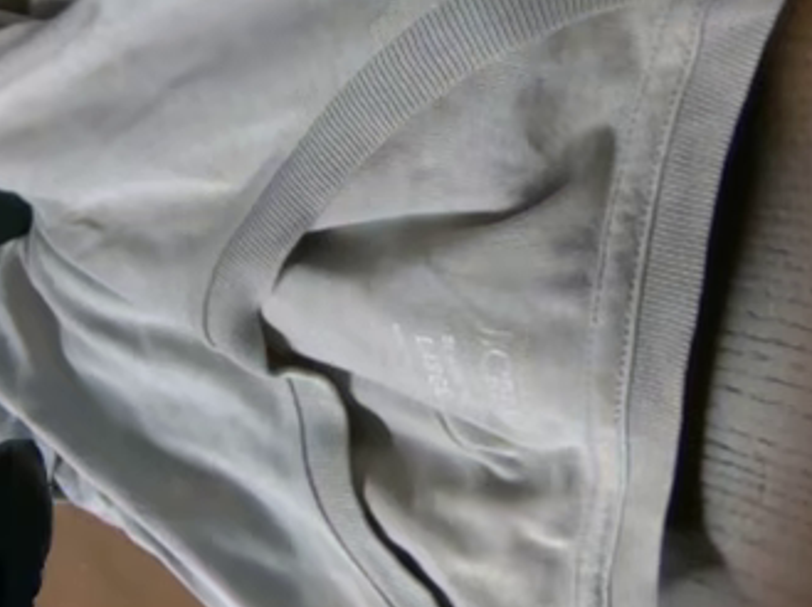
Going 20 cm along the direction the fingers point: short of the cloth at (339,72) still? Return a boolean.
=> False
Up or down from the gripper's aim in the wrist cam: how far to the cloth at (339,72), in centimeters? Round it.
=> 3 cm up
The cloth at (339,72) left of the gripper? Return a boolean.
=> True
